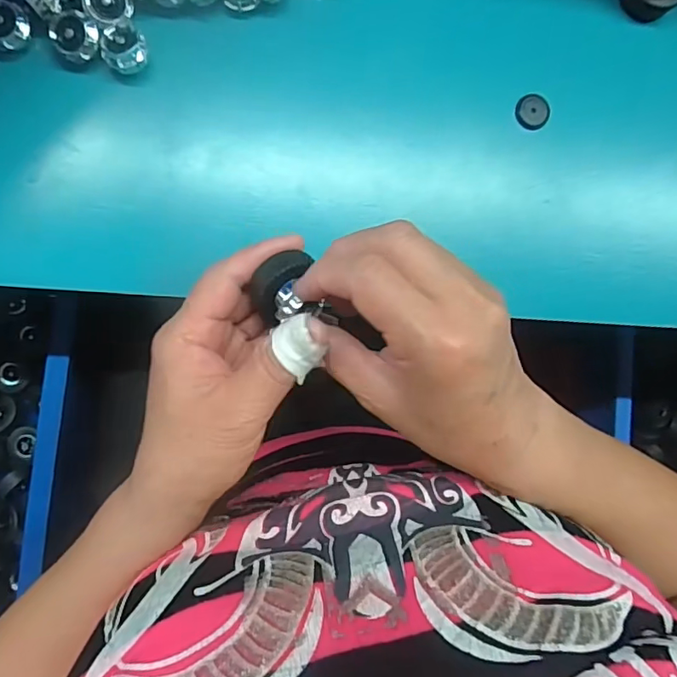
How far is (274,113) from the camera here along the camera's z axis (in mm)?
305

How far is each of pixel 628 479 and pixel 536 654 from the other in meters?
0.13

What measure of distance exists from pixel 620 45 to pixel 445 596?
0.36 meters

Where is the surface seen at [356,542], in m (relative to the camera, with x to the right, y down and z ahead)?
(0.008, 0.094, 0.242)

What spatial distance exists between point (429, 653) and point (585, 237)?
0.864ft

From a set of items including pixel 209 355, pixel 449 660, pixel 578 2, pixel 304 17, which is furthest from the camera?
pixel 578 2

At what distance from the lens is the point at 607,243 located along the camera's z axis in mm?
340

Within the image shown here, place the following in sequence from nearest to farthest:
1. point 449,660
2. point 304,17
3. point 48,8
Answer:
point 449,660 → point 48,8 → point 304,17

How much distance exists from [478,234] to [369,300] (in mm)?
143

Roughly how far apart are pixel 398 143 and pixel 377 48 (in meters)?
0.07

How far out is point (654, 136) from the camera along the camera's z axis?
35.7 centimetres

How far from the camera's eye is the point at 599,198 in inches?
13.28

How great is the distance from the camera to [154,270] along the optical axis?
0.34 meters

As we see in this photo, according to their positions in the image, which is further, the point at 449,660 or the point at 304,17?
the point at 304,17

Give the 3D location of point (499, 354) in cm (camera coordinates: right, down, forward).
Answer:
(6.4, 0.6, 20.9)

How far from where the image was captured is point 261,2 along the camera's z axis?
11.40 inches

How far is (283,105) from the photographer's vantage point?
306mm

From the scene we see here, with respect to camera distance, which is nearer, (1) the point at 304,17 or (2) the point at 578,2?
(1) the point at 304,17

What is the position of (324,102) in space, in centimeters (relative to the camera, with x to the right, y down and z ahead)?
(-0.9, -14.4, 31.0)

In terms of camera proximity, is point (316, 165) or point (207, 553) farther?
point (316, 165)

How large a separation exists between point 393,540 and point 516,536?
5.4cm

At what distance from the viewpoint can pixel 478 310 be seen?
7.93 inches

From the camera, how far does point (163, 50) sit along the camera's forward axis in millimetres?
288
